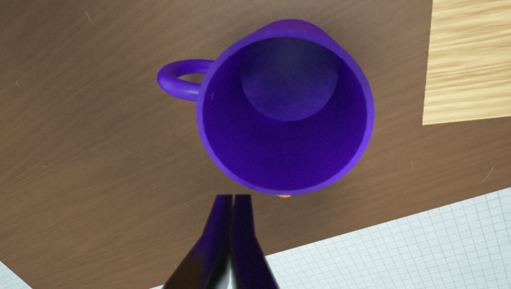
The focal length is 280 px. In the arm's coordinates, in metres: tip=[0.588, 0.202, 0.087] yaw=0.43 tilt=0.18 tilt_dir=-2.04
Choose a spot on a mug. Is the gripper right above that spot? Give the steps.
Mug: pixel (279, 108)
Going straight down, the gripper lands at: (262, 122)
Gap right in the picture ≈ 0.014 m
Gap up in the picture ≈ 0.017 m
Picture right, in the arm's axes = (cos(yaw), sin(yaw)) = (cos(0.43), sin(0.43)) = (0.909, 0.417)
Picture up, in the arm's axes = (-sin(yaw), cos(yaw)) = (-0.417, 0.909)
Move = gap right × picture right + gap up × picture up = 0.014 × (0.909, 0.417) + 0.017 × (-0.417, 0.909) = (0.006, 0.021) m
Goal = tip + move = (0.588, 0.202) + (0.006, 0.021) = (0.594, 0.223) m
Distance to move = √(0.006² + 0.021²) = 0.022 m
Lined up (within 0.02 m)? 0.022 ≥ 0.02, so no
